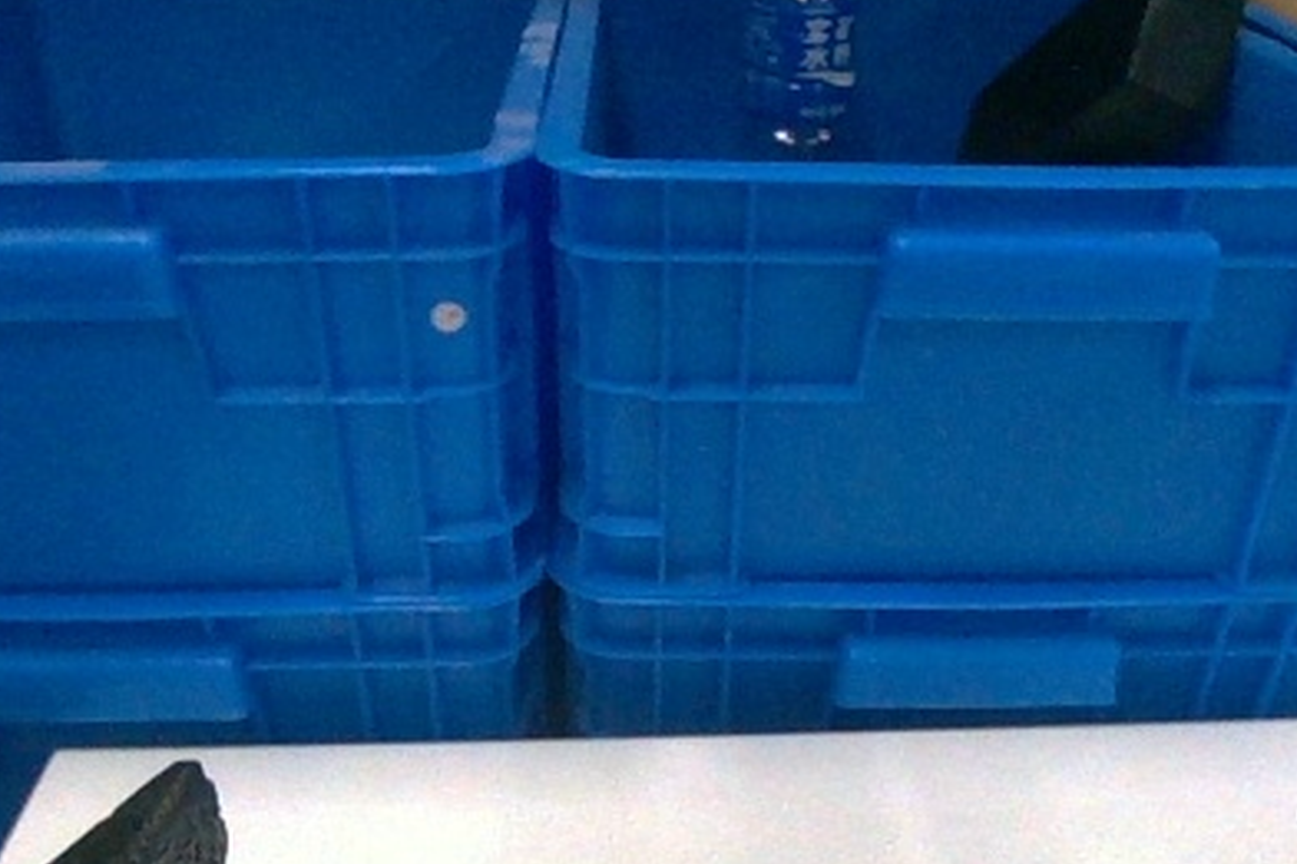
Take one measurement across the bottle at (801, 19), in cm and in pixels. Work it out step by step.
Real span ≈ 5.6 cm
Edge pixels: (746, 19), (855, 19)
Apparent span = 855 - 746 = 109 px
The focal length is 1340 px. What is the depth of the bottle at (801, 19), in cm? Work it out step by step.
Distance from the camera = focal length * real span / apparent span = 1340 * 5.6 / 109 = 68.8 cm
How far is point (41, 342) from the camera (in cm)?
41.3
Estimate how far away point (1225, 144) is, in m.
0.614
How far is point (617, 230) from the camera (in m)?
0.410
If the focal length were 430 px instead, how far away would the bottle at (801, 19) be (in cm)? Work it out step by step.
Distance from the camera = focal length * real span / apparent span = 430 * 5.6 / 109 = 22.1 cm
